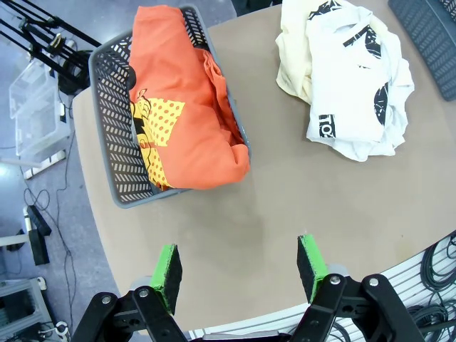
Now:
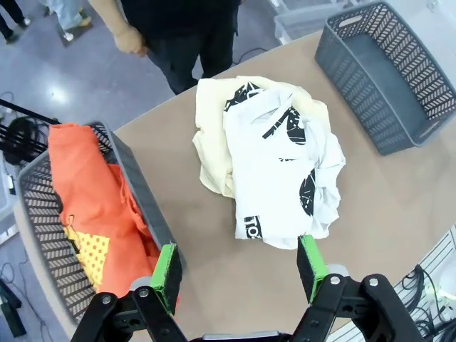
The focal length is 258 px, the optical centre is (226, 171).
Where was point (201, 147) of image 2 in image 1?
[284, 46]
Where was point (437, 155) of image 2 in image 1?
out of view
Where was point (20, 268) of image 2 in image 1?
[57, 195]
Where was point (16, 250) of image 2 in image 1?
[56, 177]
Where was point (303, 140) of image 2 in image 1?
[379, 54]
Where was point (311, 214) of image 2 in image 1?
[382, 123]
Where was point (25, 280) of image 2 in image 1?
[59, 208]
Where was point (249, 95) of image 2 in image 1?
[332, 9]
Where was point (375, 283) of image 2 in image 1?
on the gripper
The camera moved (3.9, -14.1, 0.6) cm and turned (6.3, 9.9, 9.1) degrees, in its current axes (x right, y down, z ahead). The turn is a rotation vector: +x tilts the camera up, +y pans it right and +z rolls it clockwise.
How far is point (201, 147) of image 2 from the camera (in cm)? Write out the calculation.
Match in image 1: (284, 46)
Lens distortion: too large to triangulate
Depth by eye ≈ 43.5 cm
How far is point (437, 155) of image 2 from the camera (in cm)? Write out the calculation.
Match in image 1: out of view, so can't triangulate
Depth by eye ≈ 48.4 cm
